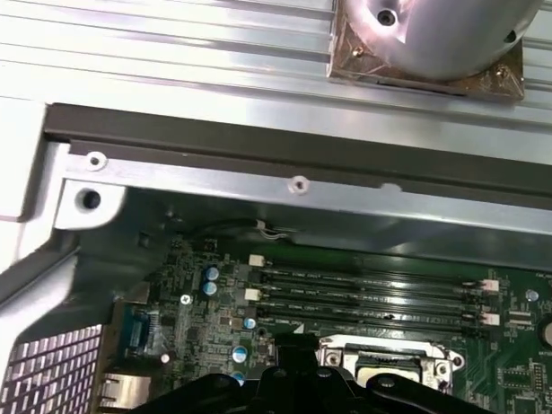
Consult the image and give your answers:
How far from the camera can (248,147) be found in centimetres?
8.8

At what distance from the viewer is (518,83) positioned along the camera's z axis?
0.950 feet

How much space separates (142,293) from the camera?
20.0 cm

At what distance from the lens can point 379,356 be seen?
0.22m

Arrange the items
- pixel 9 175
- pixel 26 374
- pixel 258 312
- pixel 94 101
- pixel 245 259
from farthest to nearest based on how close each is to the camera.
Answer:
pixel 94 101
pixel 245 259
pixel 258 312
pixel 26 374
pixel 9 175

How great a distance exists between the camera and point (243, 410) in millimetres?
102

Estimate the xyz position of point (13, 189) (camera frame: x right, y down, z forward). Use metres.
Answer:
(-0.061, -0.004, 0.081)

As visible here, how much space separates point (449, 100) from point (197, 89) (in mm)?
204

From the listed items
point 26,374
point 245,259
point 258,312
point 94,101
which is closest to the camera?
point 26,374

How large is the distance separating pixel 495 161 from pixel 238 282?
0.562ft

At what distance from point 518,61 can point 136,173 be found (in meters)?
0.33

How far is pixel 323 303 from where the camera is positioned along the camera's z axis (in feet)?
0.75

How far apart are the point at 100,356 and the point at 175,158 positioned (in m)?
0.15

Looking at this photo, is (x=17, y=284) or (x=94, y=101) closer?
(x=17, y=284)

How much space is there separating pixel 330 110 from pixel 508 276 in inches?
6.85

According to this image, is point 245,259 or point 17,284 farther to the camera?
point 245,259

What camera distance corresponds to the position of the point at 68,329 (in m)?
0.15

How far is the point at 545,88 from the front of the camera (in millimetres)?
301

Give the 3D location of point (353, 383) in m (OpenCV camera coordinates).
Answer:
(0.025, 0.057, 0.113)

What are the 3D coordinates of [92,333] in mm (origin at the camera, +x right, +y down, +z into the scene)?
(-92, 63, 175)

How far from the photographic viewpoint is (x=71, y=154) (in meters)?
0.09

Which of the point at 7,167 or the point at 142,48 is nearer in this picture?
the point at 7,167

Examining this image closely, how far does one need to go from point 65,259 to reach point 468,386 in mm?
245
